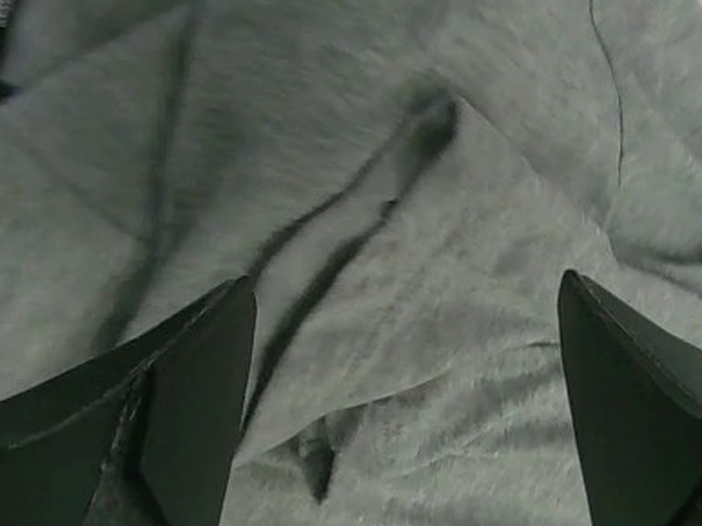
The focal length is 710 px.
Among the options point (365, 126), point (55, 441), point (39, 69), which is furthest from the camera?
point (365, 126)

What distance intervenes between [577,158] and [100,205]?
0.491 feet

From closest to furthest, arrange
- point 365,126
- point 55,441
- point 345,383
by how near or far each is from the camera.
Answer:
point 55,441 → point 365,126 → point 345,383

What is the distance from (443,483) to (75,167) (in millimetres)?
162

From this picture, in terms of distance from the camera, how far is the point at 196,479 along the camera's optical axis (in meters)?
0.115

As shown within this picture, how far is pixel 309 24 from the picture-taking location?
0.187 meters

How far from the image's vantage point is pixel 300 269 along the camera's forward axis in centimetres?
20.9

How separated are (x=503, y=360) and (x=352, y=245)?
0.075 meters

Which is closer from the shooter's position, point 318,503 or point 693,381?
point 693,381

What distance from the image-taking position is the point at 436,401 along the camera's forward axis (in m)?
0.243

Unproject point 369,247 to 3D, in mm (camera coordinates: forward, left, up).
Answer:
(215, -6, 5)

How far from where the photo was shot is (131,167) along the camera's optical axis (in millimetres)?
183

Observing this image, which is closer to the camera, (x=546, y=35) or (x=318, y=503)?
(x=546, y=35)

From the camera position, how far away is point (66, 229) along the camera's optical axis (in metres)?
0.182

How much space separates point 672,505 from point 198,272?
5.55 inches

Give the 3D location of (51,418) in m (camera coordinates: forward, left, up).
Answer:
(0.084, 0.033, -0.017)

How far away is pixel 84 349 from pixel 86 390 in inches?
4.23

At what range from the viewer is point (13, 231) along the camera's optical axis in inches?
7.01

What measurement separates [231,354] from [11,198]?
0.078m

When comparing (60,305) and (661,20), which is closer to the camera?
(60,305)

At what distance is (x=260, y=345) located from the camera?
0.212 m

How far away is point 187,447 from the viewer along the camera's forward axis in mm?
111

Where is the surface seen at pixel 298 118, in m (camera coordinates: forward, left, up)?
(0.194, 0.014, 0.040)
